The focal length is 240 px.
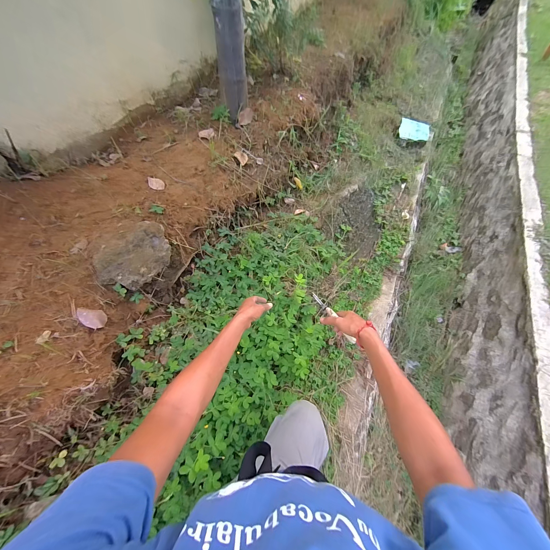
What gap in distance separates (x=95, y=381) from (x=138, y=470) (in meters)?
0.621

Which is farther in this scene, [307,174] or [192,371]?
[307,174]

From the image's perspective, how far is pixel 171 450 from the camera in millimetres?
306

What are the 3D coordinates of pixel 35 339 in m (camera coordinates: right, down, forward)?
(-0.687, 0.184, 0.699)

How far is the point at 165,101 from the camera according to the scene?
134.2 cm

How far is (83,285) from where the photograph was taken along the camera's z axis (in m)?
0.799

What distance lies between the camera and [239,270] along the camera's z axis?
1.087 metres

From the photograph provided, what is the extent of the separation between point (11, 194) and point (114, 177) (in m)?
0.327

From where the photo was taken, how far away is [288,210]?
1405 millimetres

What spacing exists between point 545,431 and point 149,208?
2.503 m

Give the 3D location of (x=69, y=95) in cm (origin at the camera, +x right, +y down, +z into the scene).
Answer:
(-87.0, -75.9, 103.1)

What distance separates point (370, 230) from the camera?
1694 millimetres

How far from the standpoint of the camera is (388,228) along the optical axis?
1.779 meters

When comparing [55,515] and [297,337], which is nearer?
[55,515]

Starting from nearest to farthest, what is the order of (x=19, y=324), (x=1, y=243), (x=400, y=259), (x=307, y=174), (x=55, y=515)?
(x=55, y=515) < (x=19, y=324) < (x=1, y=243) < (x=307, y=174) < (x=400, y=259)

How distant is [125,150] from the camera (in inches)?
43.49

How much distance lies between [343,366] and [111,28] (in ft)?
6.289

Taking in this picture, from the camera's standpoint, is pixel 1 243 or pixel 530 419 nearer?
pixel 1 243

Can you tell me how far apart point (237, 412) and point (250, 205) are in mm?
899

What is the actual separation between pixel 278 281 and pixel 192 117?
0.954 metres

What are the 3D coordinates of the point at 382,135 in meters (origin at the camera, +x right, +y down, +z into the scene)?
(0.895, -1.163, 2.029)

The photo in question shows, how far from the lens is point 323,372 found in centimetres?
132.8

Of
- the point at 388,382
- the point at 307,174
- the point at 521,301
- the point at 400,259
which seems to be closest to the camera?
the point at 388,382
